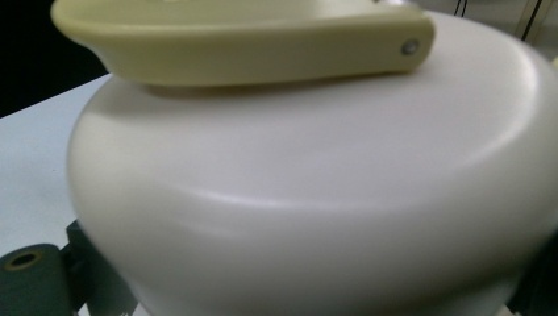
Query: Estimate the real-world distance between the spot at <459, 16> and the spot at <23, 173>.
Result: 54.7 inches
Query: How far off is the spot at <23, 173> from whoever took this picture?
Result: 9.3 inches
Query: distance camera the spot at <70, 111>
Result: 12.6 inches
Query: Give me the depth of the spot at <19, 223>.
Result: 7.5 inches
Query: Give me the range from the camera to the spot at <459, 16>.
Result: 43.7 inches
Query: For the log: distance between the spot at <70, 111> and the spot at <33, 161>?
Result: 3.7 inches
